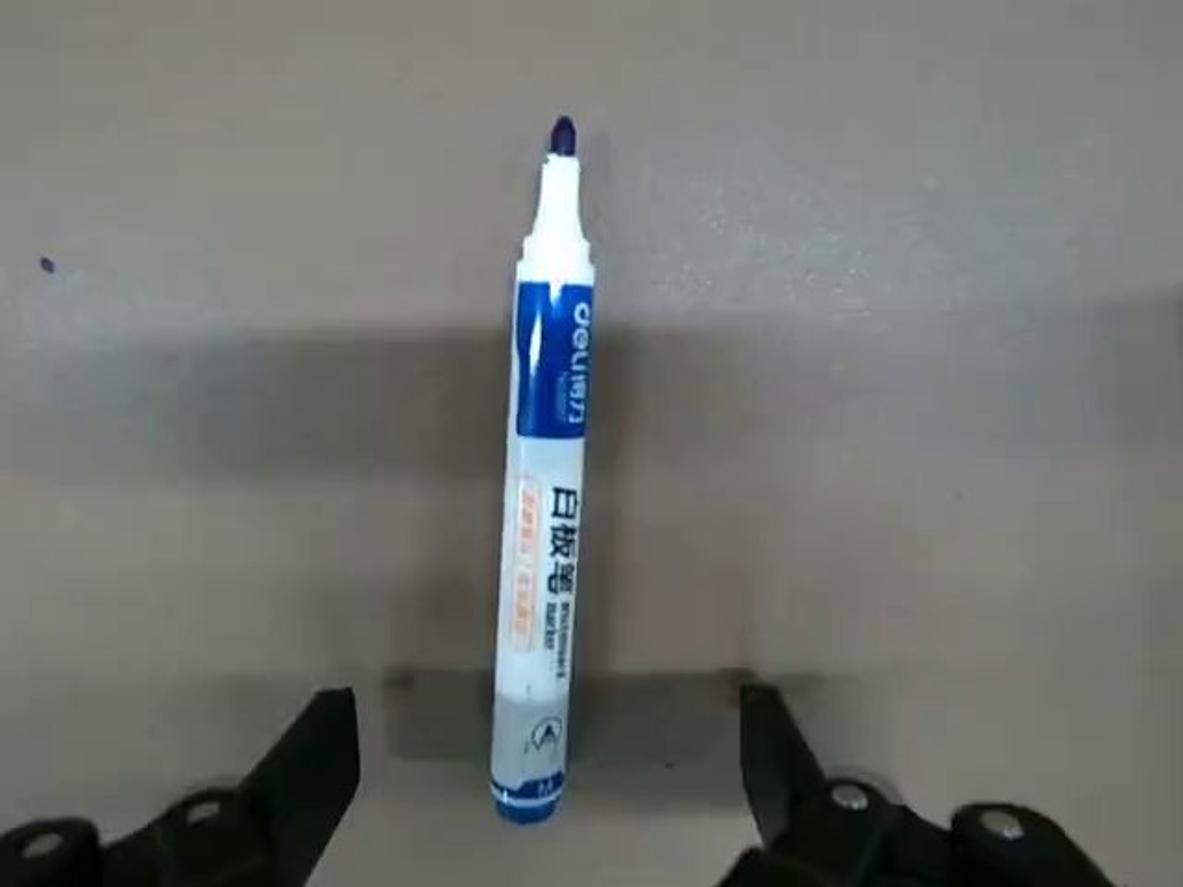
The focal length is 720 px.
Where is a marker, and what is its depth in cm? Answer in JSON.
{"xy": [557, 276], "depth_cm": 12.9}
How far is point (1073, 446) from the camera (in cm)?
14.0
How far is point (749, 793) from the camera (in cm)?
13.1
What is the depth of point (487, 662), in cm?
15.1
